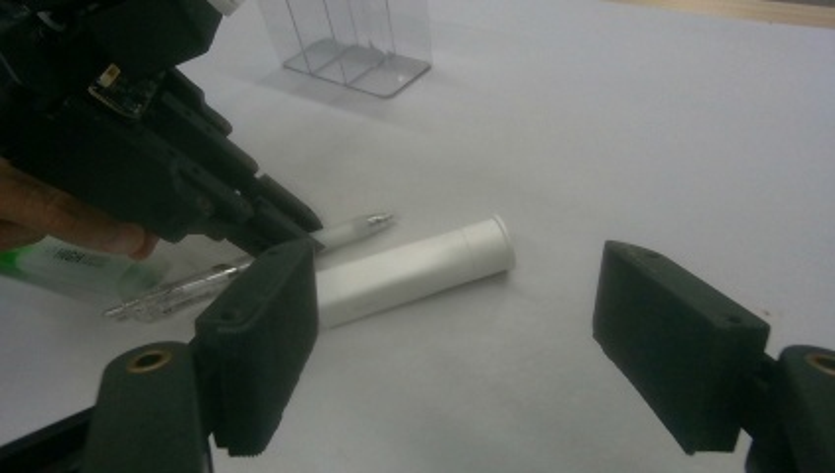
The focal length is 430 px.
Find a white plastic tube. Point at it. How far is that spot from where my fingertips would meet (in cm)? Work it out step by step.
Where the fingertips would meet: pixel (450, 261), depth ≈ 11.2 cm
White plastic tube: pixel (414, 270), depth ≈ 18.3 cm
Forward = object depth - fingertip depth = 18.3 - 11.2 = 7.1 cm
Right of the fingertips ≈ -1.0 cm
Down from the fingertips ≈ 0.8 cm
Straight-line distance = sqrt(forward^2 + right^2 + down^2) = sqrt(7.1^2 + (-1.0)^2 + 0.8^2) = 7.2 cm
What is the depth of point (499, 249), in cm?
18.6
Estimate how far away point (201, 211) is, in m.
0.159
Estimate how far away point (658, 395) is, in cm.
7.9
